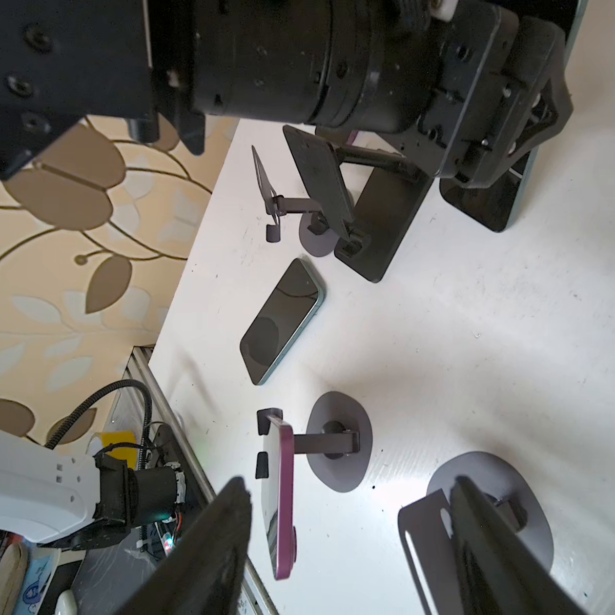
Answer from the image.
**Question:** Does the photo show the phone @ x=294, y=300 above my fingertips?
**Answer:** Yes.

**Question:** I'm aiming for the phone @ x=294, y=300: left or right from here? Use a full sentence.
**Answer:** Relative to the end effector, the phone @ x=294, y=300 falls on the left.

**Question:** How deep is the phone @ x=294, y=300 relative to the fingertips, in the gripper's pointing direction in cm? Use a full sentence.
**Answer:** The phone @ x=294, y=300 lies ahead of the gripper tips, along the gripper axis, by 29.7 cm.

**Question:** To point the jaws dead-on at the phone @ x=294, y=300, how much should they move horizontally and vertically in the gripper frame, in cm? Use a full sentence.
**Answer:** To center the phone @ x=294, y=300 on the tool axis, the gripper moves 6.2 cm to the left and 9.1 cm down.

